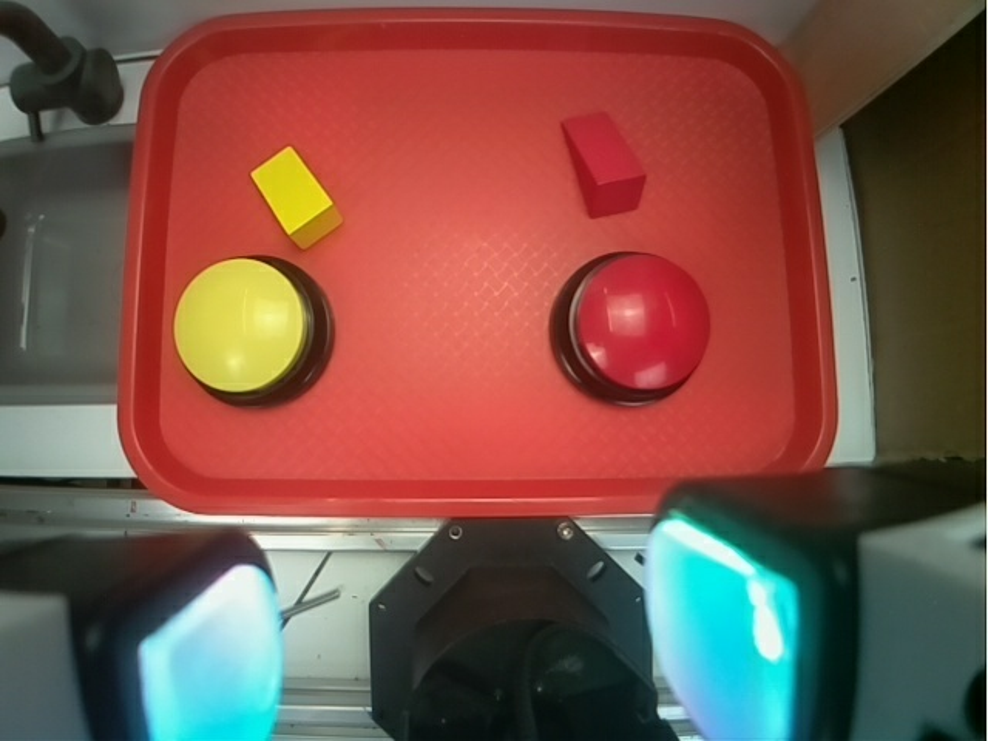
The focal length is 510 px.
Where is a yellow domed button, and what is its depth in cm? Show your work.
Position in the image: (241, 317)
Edge pixels: (187, 368), (292, 284)
Apparent span = sqrt((292 - 187)**2 + (368 - 284)**2) = 134 px
Real span ~ 6.9 cm
Distance = focal length * real span / apparent span = 510 * 6.9 / 134 = 26.3 cm
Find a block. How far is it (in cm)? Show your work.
Position in the image: (303, 207)
Edge pixels: (269, 161), (324, 237)
Apparent span = sqrt((324 - 269)**2 + (237 - 161)**2) = 94 px
Real span ~ 5.4 cm
Distance = focal length * real span / apparent span = 510 * 5.4 / 94 = 29.3 cm
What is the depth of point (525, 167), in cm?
30.7
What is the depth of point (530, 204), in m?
0.305
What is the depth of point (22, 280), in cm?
29.6
